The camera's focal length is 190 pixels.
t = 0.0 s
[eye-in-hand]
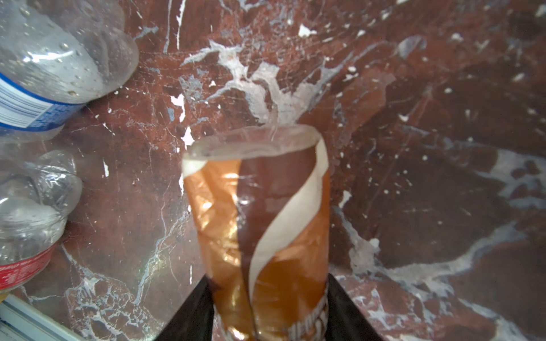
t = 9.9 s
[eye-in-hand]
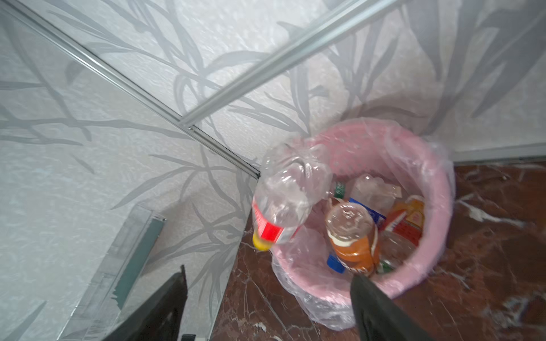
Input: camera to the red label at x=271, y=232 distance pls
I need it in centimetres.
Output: 29.6
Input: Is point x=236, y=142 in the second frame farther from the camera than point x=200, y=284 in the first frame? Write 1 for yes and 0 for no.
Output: 1
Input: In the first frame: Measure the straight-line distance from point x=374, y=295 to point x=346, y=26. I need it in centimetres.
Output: 14.2
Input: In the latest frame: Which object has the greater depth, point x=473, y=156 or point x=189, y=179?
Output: point x=189, y=179
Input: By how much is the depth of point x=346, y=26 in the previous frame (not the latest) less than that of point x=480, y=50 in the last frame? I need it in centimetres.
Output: 17.4
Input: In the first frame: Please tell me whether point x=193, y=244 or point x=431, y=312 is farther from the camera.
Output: point x=193, y=244
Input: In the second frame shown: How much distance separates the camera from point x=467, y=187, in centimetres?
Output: 39.1
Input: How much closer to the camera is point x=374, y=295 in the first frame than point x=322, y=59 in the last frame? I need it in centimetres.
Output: 23.9
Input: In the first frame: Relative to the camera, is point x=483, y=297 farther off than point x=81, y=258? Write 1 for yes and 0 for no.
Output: 0
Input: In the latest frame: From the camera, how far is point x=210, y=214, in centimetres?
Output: 79.4
